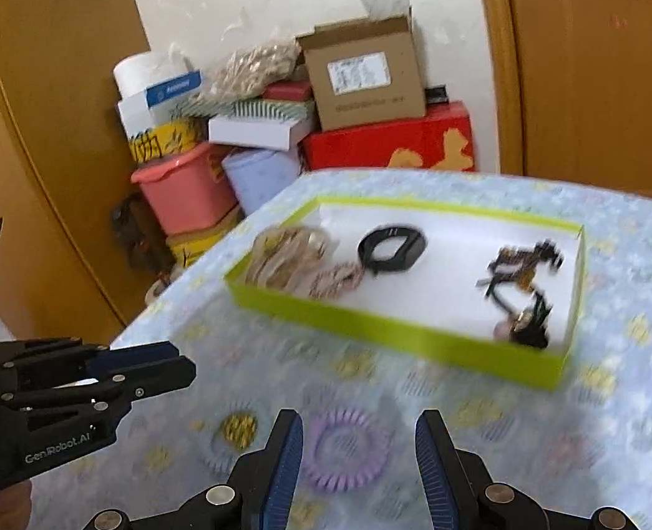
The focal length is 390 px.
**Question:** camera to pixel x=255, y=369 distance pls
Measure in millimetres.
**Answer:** 275 millimeters.

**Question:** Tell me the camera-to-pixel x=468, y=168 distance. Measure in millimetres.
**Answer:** 860 millimeters.

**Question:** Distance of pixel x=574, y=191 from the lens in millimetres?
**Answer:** 372 millimeters.

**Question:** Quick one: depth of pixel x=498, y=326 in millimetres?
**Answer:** 238 millimeters.

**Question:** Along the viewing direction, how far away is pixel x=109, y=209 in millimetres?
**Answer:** 863 millimeters.

